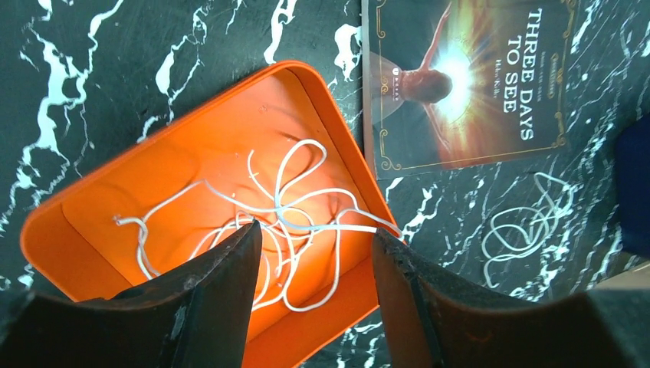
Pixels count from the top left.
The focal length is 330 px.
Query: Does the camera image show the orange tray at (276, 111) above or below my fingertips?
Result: Above
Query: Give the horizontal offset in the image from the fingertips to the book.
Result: 12.2 cm right
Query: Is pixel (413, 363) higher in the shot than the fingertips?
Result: No
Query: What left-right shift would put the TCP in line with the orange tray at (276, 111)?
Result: 2.9 cm left
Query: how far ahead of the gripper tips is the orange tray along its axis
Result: Roughly 11.4 cm
